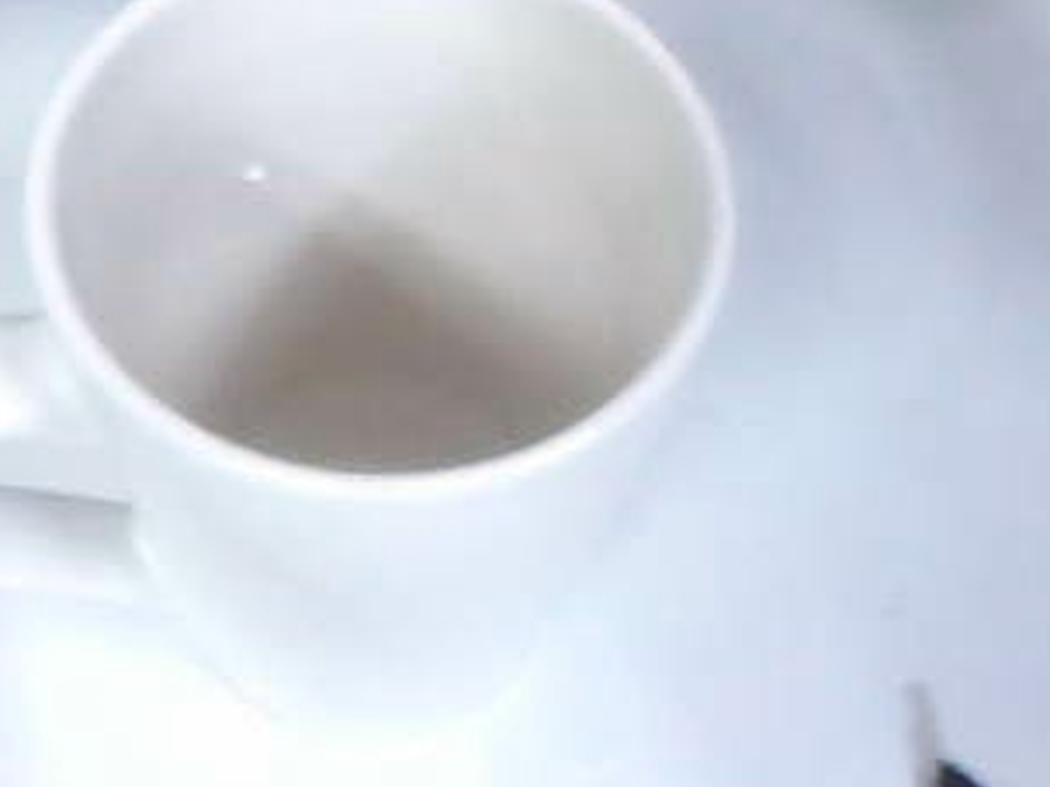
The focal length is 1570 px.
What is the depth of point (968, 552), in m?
0.298
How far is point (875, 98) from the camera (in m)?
0.358
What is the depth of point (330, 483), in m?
0.168
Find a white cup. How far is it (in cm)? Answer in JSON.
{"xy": [379, 202], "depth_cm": 25.3}
